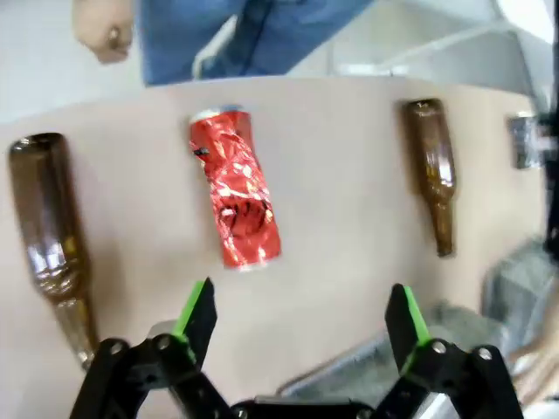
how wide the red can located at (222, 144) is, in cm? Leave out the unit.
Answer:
4.2
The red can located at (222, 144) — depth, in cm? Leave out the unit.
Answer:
22.7
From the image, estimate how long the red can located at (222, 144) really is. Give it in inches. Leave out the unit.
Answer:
4.8
